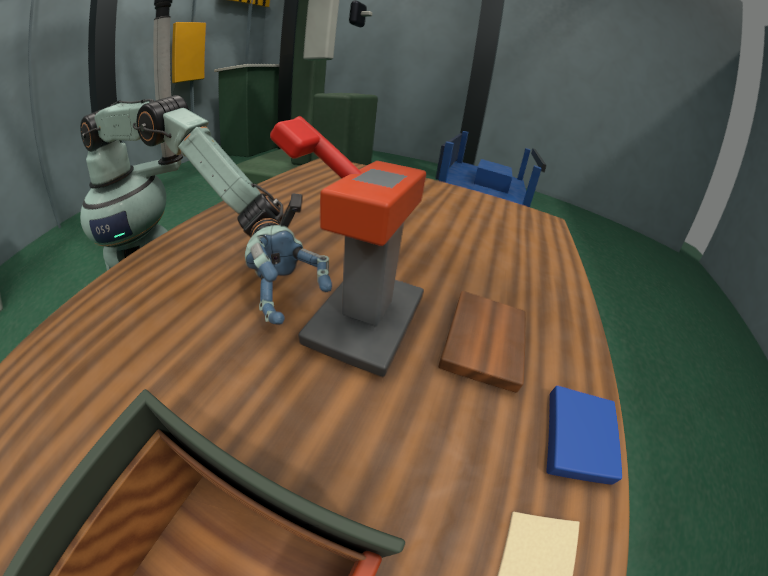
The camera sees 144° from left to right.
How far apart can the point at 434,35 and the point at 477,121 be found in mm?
1932

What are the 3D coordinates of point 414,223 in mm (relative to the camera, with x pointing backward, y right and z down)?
(-821, 83, -176)

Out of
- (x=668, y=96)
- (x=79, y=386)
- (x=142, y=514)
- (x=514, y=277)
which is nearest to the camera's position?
(x=142, y=514)

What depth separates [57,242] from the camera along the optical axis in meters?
2.012

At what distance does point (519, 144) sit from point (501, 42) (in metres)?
1.707

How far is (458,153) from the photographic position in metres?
1.935

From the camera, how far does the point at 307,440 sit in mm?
328

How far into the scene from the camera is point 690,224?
11.327 ft

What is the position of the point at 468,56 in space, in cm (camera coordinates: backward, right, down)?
(-368.3, 131.1, -359.2)

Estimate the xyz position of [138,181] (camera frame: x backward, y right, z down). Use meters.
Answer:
(-0.705, -0.771, -0.335)

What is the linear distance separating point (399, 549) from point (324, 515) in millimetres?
48

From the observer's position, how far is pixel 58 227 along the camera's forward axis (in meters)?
2.251

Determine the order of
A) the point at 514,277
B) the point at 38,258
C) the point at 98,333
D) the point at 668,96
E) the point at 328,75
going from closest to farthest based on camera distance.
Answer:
1. the point at 98,333
2. the point at 514,277
3. the point at 38,258
4. the point at 668,96
5. the point at 328,75

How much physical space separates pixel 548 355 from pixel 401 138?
16.931 feet

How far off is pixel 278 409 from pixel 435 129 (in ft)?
16.920

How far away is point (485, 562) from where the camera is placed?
0.725 feet

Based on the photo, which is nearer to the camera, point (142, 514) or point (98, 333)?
point (142, 514)

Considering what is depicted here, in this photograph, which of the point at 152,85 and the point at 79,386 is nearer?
the point at 79,386

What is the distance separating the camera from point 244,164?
134.70 inches

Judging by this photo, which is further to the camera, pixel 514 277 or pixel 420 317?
pixel 514 277

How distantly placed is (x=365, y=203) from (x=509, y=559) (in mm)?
416

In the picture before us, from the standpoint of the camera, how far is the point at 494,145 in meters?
4.374

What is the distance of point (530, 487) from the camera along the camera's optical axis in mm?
293
